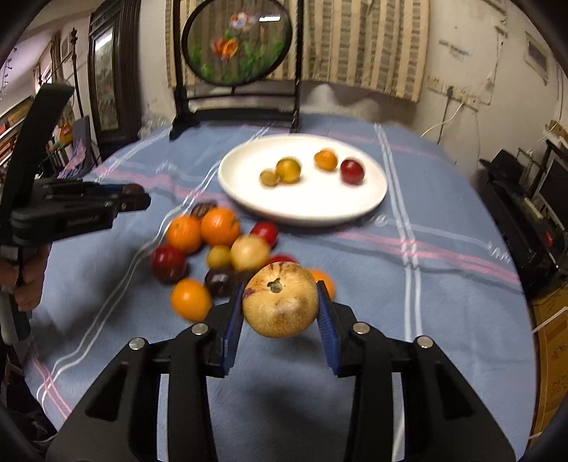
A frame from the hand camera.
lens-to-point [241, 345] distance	162 mm
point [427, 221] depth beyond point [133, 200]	92 mm
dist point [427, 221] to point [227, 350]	309 mm
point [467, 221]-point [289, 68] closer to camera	Point [467, 221]
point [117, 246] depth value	236 mm
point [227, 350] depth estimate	67 mm
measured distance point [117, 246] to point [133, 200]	114 mm
